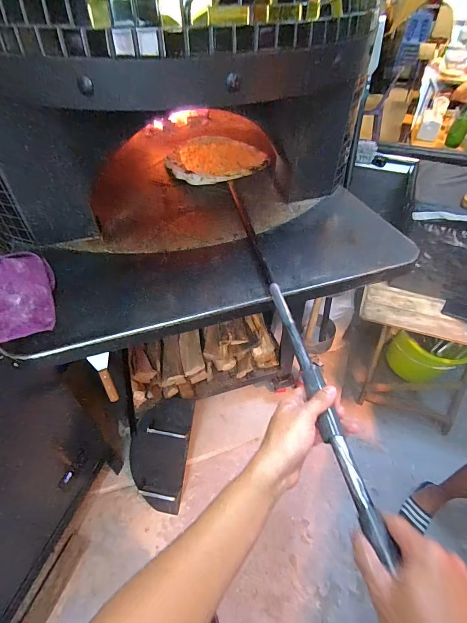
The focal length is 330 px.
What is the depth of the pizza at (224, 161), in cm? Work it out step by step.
Edge pixels: (166, 167), (265, 153)
Real size ≈ 30.2 cm
Size in pixels = √((265 - 166)² + (167 - 153)²) = 100 px
Depth = focal length × real size / size in pixels = 330 × 30.2 / 100 = 99.7 cm
